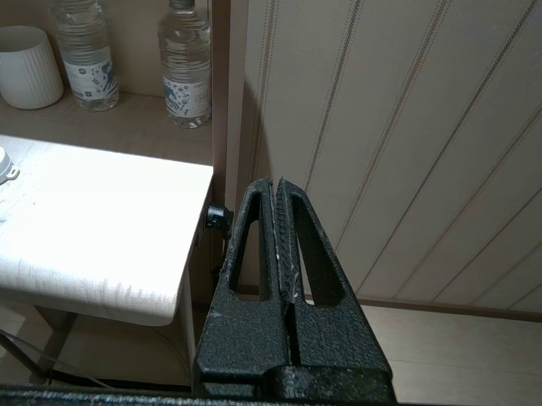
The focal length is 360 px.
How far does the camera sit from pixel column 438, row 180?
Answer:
Pixel column 438, row 180 sits about 75.8cm away.
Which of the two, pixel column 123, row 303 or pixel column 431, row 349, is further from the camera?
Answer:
The farther one is pixel column 431, row 349.
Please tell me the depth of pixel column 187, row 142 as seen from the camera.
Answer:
It's 52.6cm away.
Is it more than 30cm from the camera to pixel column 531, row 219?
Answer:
Yes
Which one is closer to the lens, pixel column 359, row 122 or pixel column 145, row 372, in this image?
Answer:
Pixel column 359, row 122 is closer.
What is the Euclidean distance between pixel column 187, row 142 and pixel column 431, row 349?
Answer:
Roughly 97.5cm in a straight line.
